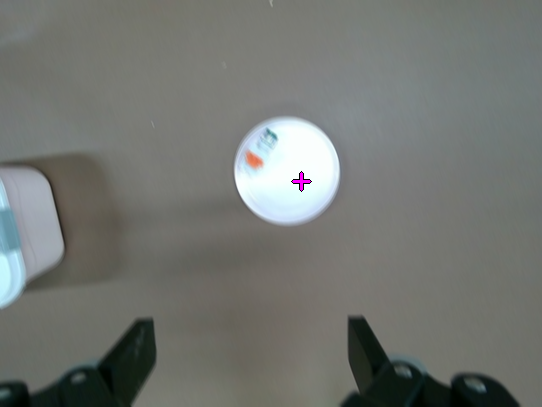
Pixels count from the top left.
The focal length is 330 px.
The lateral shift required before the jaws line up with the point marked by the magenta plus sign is 6 cm to the right.
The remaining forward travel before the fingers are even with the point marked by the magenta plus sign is 43 cm.
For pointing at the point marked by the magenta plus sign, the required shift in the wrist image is up.
